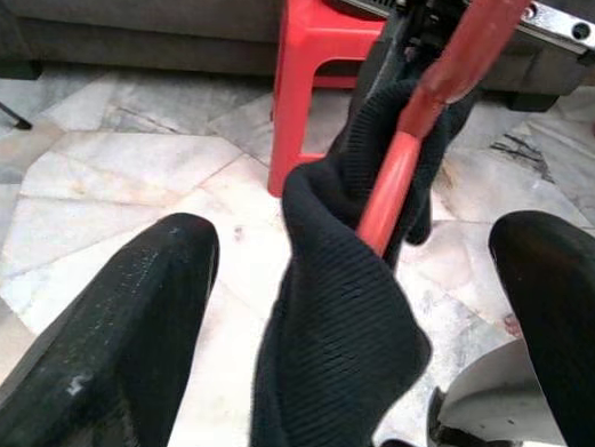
Q1. between point (234, 247) and point (547, 232) which is further from camera
A1. point (234, 247)

Q2. between point (34, 132) and point (222, 441) which is further from camera
A2. point (34, 132)

Q3. between point (343, 400) and point (204, 90) which is further from camera
A3. point (204, 90)

Q4. From this vantage point, how far off is point (98, 232) (cm)?
A4. 98.1

Q5. How long would a straight line from point (98, 232) to point (34, 132) be (cm)?
A5. 36.2

